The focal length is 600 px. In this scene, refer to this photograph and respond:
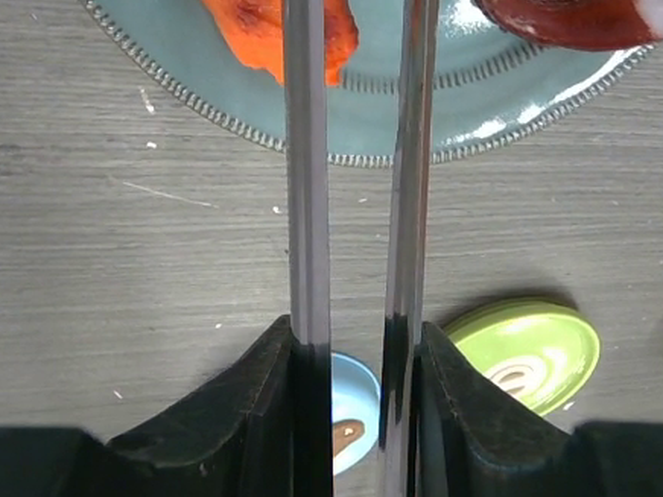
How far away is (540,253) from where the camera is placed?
0.30 m

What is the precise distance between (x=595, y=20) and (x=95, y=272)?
21.1cm

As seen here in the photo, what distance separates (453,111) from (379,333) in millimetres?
141

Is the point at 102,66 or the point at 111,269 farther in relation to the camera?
the point at 111,269

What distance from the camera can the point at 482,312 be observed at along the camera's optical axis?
0.31 m

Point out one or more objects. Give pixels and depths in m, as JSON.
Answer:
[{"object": "teal plate", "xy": [484, 91], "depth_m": 0.211}]

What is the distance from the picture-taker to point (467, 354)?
12.53 inches

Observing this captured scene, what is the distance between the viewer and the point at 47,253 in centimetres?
24.3

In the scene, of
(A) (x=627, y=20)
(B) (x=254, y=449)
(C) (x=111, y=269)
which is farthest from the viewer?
(C) (x=111, y=269)

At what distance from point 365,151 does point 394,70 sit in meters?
0.03

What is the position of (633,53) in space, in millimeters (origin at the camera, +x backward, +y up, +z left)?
(-207, 69, -107)

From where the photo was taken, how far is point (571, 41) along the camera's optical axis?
19.0cm

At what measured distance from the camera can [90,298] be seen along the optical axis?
0.862 ft

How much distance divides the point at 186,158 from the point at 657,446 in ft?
0.69

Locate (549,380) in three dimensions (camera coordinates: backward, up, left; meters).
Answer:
(-0.356, -0.081, -0.133)

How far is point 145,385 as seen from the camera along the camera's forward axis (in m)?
0.31

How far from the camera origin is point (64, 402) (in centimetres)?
30.4

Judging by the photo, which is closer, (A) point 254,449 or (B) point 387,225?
(A) point 254,449
